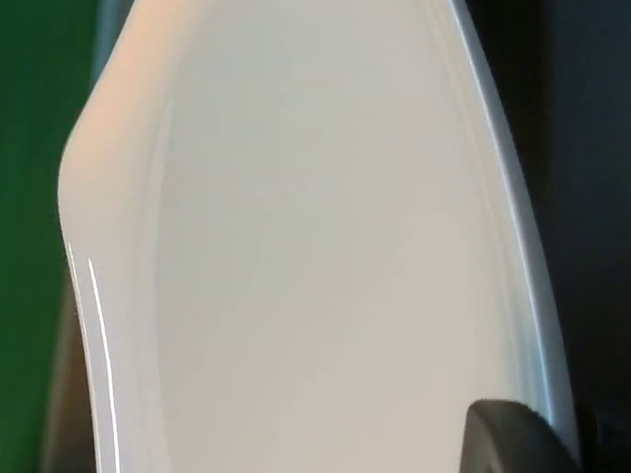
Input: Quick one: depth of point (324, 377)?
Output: 0.231 m
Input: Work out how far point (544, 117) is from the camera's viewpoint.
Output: 0.463 m
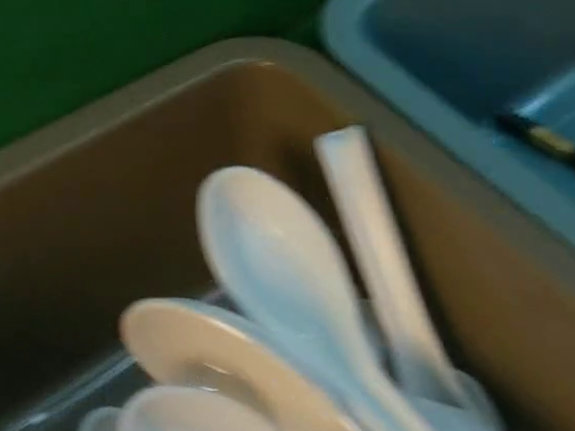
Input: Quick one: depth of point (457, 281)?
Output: 0.290 m
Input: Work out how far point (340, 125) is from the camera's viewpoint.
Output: 0.308 m
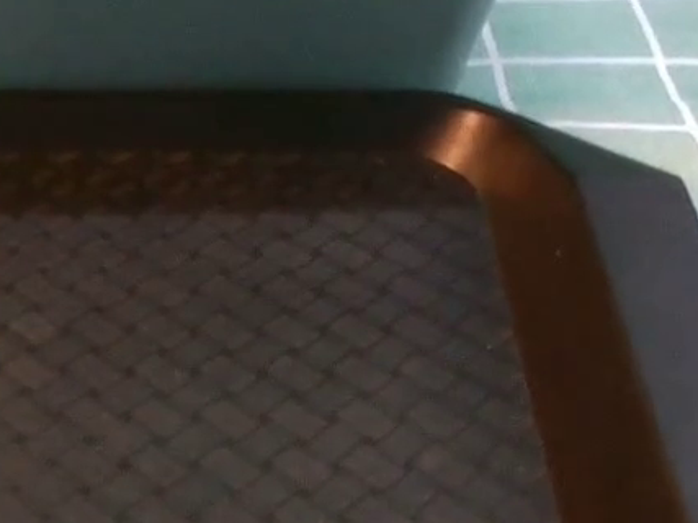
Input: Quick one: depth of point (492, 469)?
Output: 0.309 m
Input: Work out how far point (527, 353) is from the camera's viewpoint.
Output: 0.338 m
